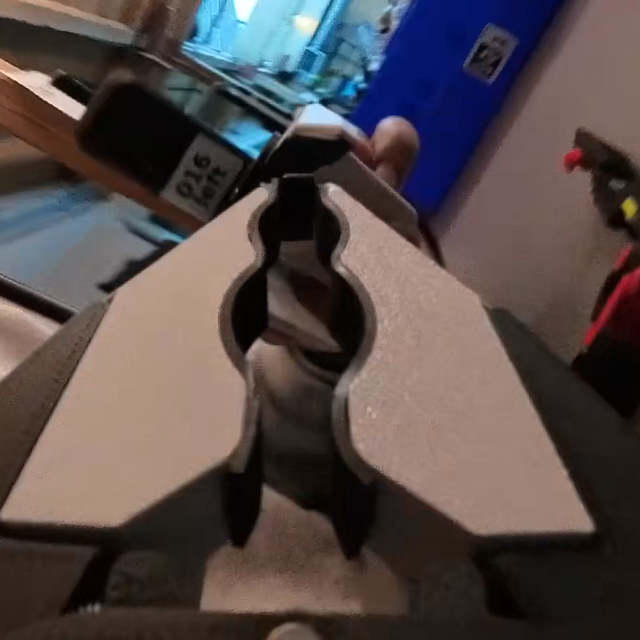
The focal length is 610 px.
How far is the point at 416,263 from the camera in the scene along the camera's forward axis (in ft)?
0.34

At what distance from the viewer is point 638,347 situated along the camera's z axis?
0.17m

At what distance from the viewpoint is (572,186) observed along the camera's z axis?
0.28 metres

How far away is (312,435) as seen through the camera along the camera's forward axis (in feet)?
1.21

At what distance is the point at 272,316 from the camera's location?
215 millimetres

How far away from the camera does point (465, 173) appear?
0.50 m

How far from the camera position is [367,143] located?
0.851 ft

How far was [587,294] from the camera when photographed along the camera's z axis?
21.7 centimetres

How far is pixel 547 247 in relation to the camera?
10.53 inches
